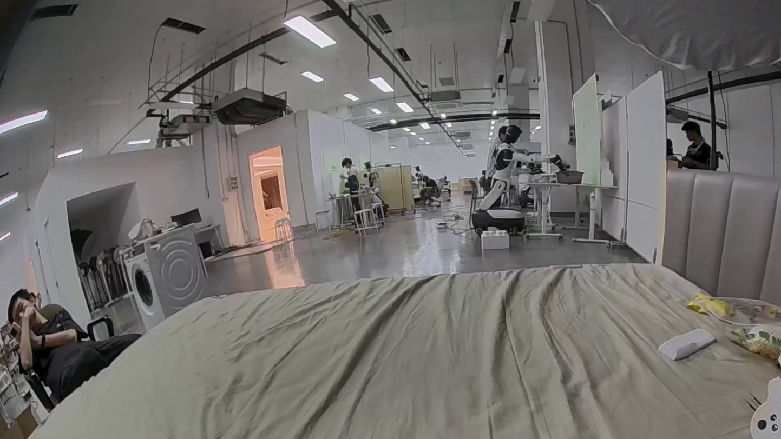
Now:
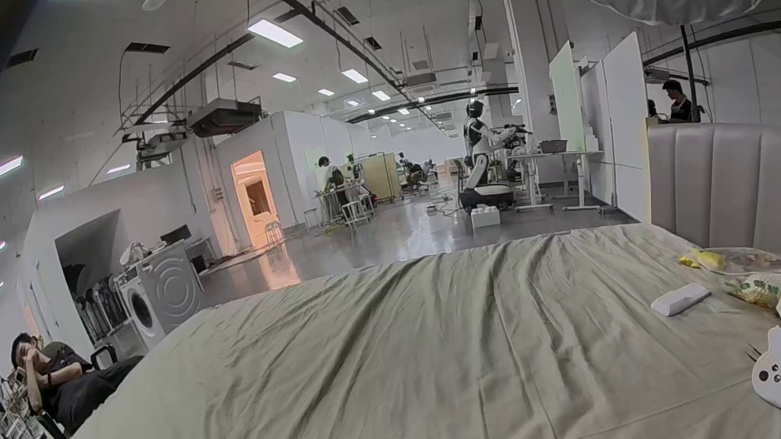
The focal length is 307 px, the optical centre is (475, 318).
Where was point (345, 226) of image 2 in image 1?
[355, 233]
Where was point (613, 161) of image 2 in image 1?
[626, 198]
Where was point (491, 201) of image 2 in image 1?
[502, 225]
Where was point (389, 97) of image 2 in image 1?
[412, 110]
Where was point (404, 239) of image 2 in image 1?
[411, 252]
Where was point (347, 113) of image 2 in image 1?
[369, 121]
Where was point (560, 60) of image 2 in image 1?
[585, 92]
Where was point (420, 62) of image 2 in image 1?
[447, 79]
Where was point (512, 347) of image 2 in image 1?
[523, 377]
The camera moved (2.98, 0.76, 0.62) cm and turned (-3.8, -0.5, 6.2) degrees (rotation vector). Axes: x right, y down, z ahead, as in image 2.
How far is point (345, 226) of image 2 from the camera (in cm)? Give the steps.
Same point in image 1: (355, 233)
Lens distortion: too large to triangulate
Estimated depth: about 531.3 cm
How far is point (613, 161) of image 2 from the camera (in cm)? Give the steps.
Same point in image 1: (626, 198)
Lens distortion: too large to triangulate
Estimated depth: about 288.6 cm
